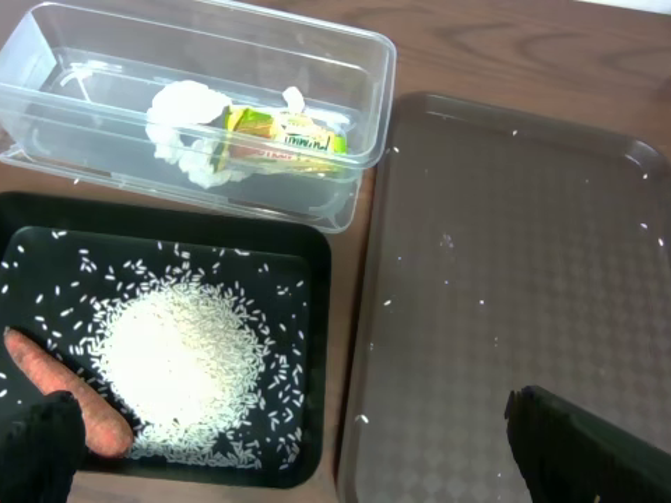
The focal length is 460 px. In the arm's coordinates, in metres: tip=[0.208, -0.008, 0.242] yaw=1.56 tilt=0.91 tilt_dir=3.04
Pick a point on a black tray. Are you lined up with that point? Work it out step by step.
Black tray: pixel (14, 222)
Spot straight below the gripper: (250, 451)
Gap right in the image ≈ -0.200 m
Gap up in the image ≈ 0.168 m
Image right, in the arm's axes = (cos(yaw), sin(yaw)) = (cos(1.56), sin(1.56)) = (0.011, 1.000)
Image up, in the arm's axes = (-sin(yaw), cos(yaw)) = (-1.000, 0.011)
Move = gap right · image right + gap up · image up = -0.200 · (0.011, 1.000) + 0.168 · (-1.000, 0.011) = (-0.170, -0.198) m
Goal = tip + move = (0.208, -0.008) + (-0.170, -0.198) = (0.038, -0.206) m
Length of the move = √((-0.170)² + (-0.198)²) = 0.261 m
Lined up (within 0.02 m)? 0.261 ≥ 0.02, so no
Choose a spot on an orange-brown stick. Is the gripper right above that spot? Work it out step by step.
Orange-brown stick: pixel (108, 431)
Spot straight below the gripper: (250, 451)
Gap right in the image ≈ -0.093 m
Gap up in the image ≈ 0.010 m
Image right, in the arm's axes = (cos(yaw), sin(yaw)) = (cos(1.56), sin(1.56)) = (0.011, 1.000)
Image up, in the arm's axes = (-sin(yaw), cos(yaw)) = (-1.000, 0.011)
Move = gap right · image right + gap up · image up = -0.093 · (0.011, 1.000) + 0.010 · (-1.000, 0.011) = (-0.011, -0.093) m
Goal = tip + move = (0.208, -0.008) + (-0.011, -0.093) = (0.197, -0.101) m
Length of the move = √((-0.011)² + (-0.093)²) = 0.094 m
Lined up (within 0.02 m)? 0.094 ≥ 0.02, so no
